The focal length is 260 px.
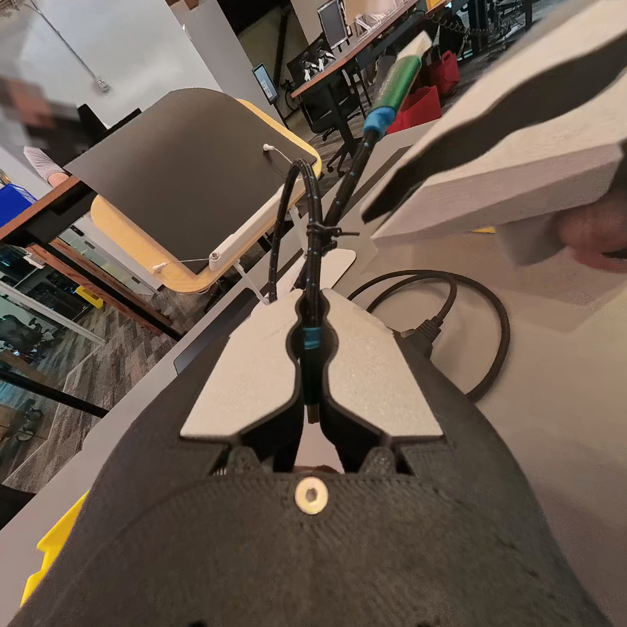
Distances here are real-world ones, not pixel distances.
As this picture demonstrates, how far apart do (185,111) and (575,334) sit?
2.193 ft

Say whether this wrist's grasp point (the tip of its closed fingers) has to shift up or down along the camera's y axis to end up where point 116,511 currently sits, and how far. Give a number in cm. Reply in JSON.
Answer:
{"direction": "down", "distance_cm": 4.8}

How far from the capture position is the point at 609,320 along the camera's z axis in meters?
0.240

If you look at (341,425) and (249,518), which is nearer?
(249,518)

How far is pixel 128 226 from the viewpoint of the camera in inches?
15.93

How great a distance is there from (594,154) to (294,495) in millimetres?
104

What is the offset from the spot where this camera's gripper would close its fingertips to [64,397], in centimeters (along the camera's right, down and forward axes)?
(-137.2, 47.2, 130.8)

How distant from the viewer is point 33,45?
293.1 cm

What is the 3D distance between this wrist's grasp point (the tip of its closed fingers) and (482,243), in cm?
34.3

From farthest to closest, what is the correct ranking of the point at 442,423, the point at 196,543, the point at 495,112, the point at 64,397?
1. the point at 64,397
2. the point at 495,112
3. the point at 442,423
4. the point at 196,543

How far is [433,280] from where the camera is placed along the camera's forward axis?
376 mm

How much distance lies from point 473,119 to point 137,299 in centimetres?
288.4

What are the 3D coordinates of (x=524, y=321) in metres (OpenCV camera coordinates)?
(0.222, 0.009, 0.276)

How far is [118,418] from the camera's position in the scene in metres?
0.603

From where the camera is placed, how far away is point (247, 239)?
0.402 meters

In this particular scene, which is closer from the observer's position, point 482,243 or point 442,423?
point 442,423

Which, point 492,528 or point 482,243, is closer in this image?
point 492,528

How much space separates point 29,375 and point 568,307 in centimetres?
463.7

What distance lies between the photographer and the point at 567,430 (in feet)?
0.683

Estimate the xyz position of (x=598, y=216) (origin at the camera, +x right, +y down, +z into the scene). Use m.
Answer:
(0.091, -0.031, 0.084)

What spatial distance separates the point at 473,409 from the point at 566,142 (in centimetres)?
7.4

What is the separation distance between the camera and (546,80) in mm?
86

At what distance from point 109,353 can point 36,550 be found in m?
3.387

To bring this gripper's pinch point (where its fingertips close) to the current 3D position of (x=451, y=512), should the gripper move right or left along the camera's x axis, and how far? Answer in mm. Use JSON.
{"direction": "right", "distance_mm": 24}

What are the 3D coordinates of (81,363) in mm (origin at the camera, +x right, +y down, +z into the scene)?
(-3095, 670, 3514)

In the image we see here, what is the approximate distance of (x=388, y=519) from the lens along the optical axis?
0.151 feet

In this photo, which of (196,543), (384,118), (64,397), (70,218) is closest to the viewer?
(196,543)
